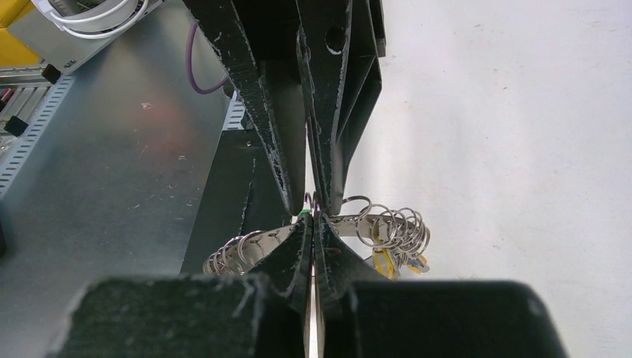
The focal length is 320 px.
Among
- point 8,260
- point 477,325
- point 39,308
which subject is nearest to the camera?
point 477,325

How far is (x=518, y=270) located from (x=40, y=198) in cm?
63.5

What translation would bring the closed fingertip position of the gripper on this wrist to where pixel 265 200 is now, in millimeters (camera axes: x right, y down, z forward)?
(-63, 6, 258)

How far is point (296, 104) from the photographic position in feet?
0.491

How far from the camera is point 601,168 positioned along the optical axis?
359 mm

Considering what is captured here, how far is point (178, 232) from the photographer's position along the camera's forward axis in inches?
16.02

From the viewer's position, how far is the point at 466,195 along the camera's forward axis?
370 millimetres

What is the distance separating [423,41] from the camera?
49.8 cm

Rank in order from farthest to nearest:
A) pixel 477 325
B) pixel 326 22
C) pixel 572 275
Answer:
pixel 572 275
pixel 326 22
pixel 477 325

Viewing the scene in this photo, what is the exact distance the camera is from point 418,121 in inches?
16.86

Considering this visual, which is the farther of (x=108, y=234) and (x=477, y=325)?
(x=108, y=234)

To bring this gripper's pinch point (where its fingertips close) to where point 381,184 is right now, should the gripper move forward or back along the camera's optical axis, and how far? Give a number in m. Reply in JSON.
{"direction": "forward", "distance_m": 0.243}

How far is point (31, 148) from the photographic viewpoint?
1.726 feet

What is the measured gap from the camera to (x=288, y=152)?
0.492ft

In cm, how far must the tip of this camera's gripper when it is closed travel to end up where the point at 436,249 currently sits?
24.2

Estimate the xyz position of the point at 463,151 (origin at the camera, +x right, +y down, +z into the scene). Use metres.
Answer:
(0.182, -0.038, 0.398)

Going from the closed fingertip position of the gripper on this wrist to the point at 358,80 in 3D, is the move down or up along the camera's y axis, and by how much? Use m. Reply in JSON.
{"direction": "up", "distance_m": 0.067}

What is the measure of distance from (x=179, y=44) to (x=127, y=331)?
670 millimetres

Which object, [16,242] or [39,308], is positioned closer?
[39,308]

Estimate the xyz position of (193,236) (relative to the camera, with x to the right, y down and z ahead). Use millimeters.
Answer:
(-154, 68, 400)

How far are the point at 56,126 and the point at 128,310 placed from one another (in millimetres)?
674

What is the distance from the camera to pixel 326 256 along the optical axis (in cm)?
9.3

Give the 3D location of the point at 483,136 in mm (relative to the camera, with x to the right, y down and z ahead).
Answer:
(210, -57, 403)

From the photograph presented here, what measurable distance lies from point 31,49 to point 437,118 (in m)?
0.802

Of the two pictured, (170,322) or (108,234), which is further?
(108,234)

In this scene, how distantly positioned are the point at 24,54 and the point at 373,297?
3.144 feet

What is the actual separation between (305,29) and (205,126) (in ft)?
1.325
